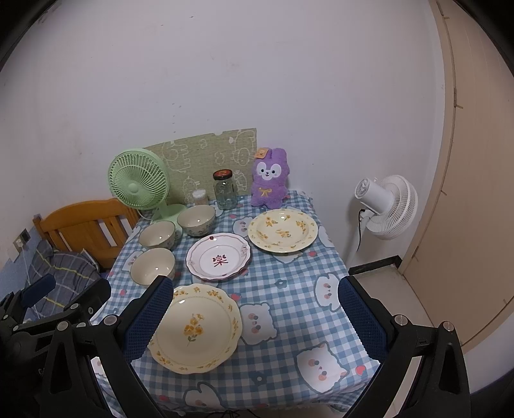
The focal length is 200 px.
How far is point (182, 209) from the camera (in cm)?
74.5
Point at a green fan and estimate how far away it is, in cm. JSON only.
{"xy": [138, 179], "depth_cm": 49.9}
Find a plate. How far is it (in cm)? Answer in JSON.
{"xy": [197, 334], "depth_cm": 35.1}
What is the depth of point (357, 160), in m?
0.772
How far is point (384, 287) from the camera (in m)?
1.131
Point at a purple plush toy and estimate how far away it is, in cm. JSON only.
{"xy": [272, 168], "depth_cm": 67.9}
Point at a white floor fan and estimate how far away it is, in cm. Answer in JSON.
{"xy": [389, 199], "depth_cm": 66.3}
